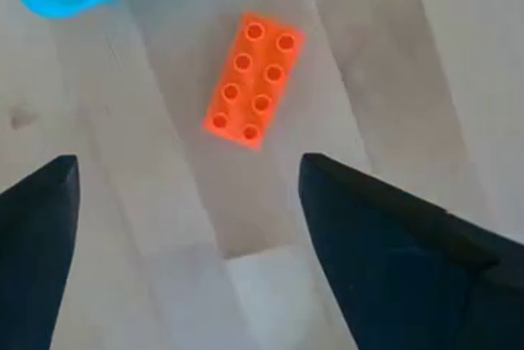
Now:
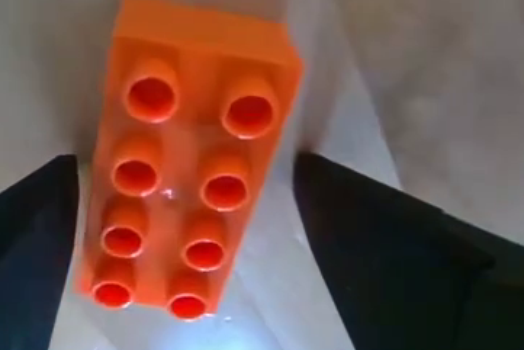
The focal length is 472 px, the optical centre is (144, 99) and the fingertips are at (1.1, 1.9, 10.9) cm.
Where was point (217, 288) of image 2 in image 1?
[267, 115]
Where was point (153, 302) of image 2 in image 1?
[235, 131]
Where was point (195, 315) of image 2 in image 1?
[253, 137]
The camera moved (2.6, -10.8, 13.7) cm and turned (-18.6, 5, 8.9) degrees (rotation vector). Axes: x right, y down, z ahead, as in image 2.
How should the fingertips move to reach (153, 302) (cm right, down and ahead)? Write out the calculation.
Match in image 1: (235, 131)
Lens distortion: small
With the camera's turn undone = (235, 131) rotated by (18.6, -5, -8.9) degrees = (187, -36)
Shift in y = -36 - 302 = -338 px
Pixels from centre = -36 - 99 = -135 px
Depth = (focal length × move down - pixels from centre × move ahead) / shift = (472 × (-10.8) - (-135) × 13.7) / (-338) = (-5097.6 - (-1849.5)) / (-338) = -3248.1 / (-338) = 9.6 cm
Right of the camera = (x - centre x) × depth / focal length = (153 - 144) × 9.6 / 472 = 0.2 cm
Down from the camera = (y - centre y) × depth / focal length = (302 - 99) × 9.6 / 472 = 4.1 cm
Offset = (right, down, depth) - fingertips = (0.2, 4.1, 9.6) - (1.1, 1.9, 10.9) = (-0.9, 2.2, -1.3) cm
Between the fingers? maybe
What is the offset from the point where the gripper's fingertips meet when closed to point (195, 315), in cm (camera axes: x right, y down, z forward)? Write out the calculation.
Match in image 1: (253, 137)
Lens distortion: small
With the camera's turn undone = (253, 137) rotated by (18.6, -5, -8.9) degrees = (205, -32)
Shift in y = -32 - 315 = -347 px
Pixels from centre = -32 - 99 = -131 px
Depth = (focal length × move down - pixels from centre × move ahead) / shift = (472 × (-10.8) - (-131) × 13.7) / (-347) = (-5097.6 - (-1794.7)) / (-347) = -3302.9 / (-347) = 9.5 cm
Right of the camera = (x - centre x) × depth / focal length = (195 - 144) × 9.5 / 472 = 1.0 cm
Down from the camera = (y - centre y) × depth / focal length = (315 - 99) × 9.5 / 472 = 4.3 cm
Offset = (right, down, depth) - fingertips = (1.0, 4.3, 9.5) - (1.1, 1.9, 10.9) = (-0.1, 2.4, -1.4) cm
Between the fingers? no
